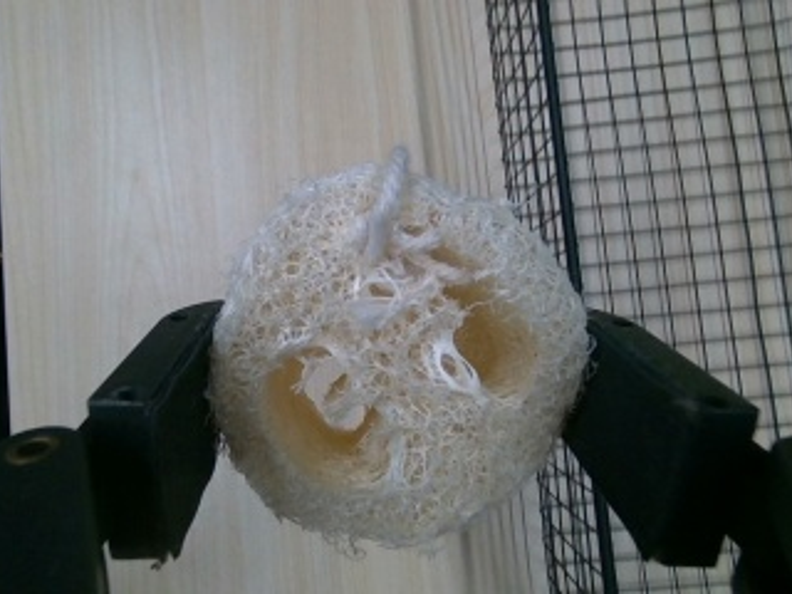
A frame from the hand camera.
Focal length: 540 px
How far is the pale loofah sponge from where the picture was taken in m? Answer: The camera is separated from the pale loofah sponge by 0.070 m.
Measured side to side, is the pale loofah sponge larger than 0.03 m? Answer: yes
